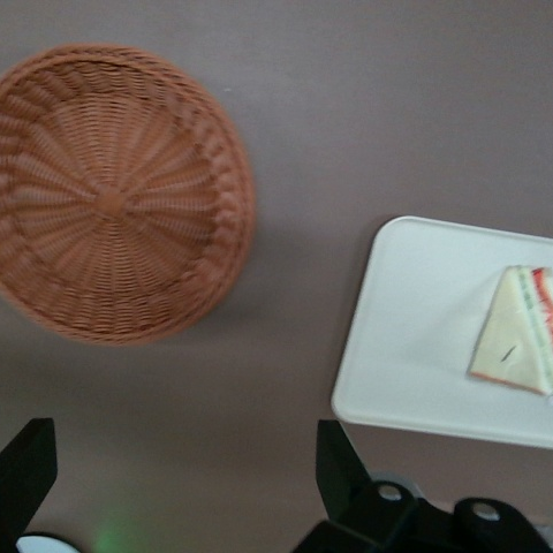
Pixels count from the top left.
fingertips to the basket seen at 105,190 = 358mm
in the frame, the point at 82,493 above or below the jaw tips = below
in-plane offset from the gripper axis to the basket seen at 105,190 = left by 110mm / up by 96mm
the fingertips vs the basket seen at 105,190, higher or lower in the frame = lower
